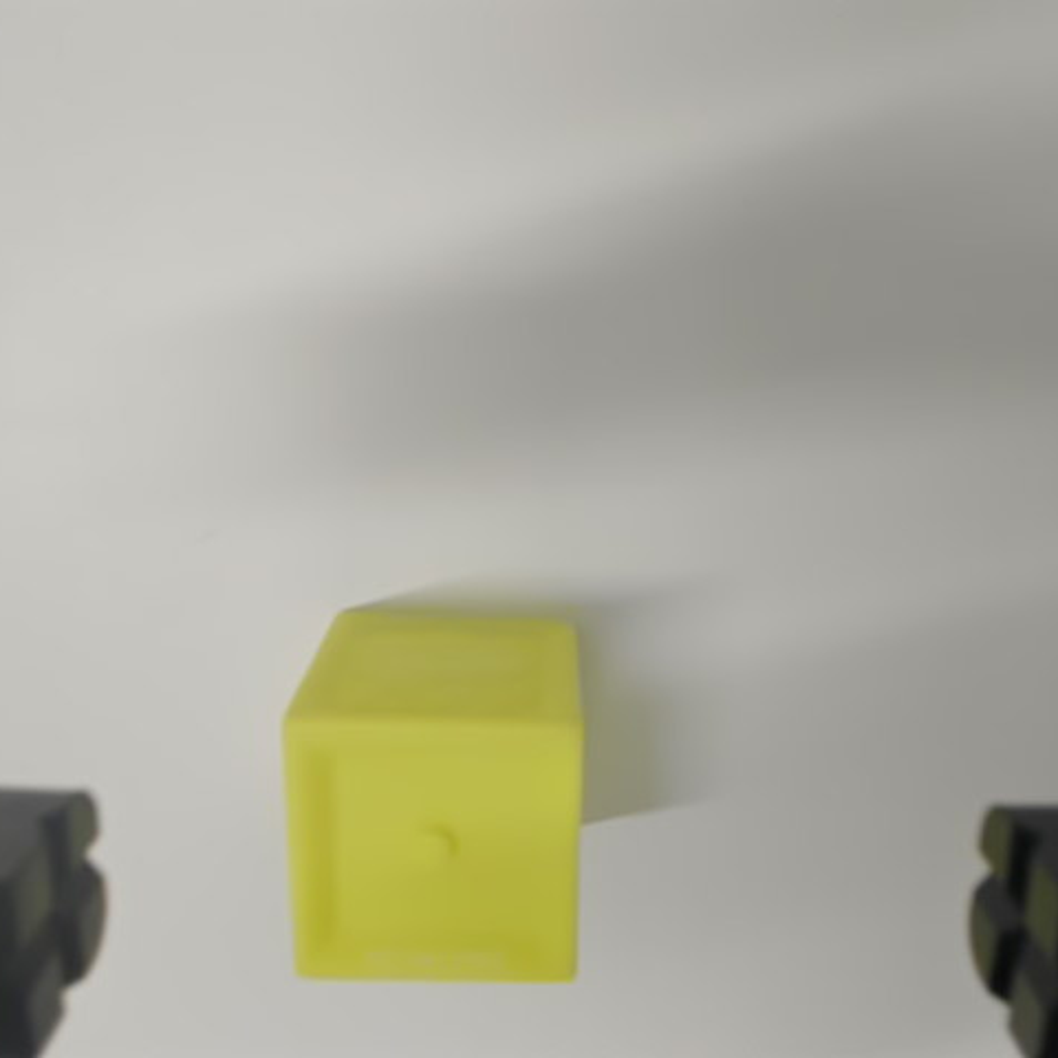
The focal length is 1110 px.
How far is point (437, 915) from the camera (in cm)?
20.3
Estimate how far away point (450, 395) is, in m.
0.233
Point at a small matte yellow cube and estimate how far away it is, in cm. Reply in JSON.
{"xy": [435, 732], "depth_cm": 19.5}
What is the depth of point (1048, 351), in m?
0.230
